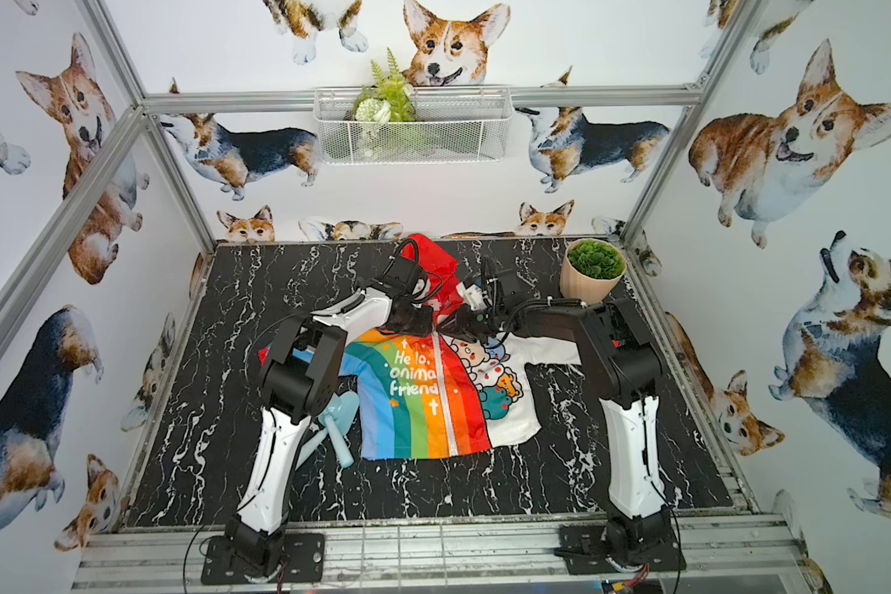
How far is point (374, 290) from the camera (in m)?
0.782
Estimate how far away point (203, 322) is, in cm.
107.1
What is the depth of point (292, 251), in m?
1.229
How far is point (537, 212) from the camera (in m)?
1.235
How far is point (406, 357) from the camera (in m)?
0.990
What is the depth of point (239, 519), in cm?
65.2
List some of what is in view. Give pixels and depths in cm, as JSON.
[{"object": "pink pot with green plant", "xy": [592, 269], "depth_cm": 102.8}, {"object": "aluminium front mounting rail", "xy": [477, 559], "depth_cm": 75.2}, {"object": "white wire mesh basket", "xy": [478, 129], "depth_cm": 87.3}]
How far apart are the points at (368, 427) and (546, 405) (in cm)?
37.8
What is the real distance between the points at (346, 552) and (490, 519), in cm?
26.2
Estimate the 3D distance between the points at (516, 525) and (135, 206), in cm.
97.3
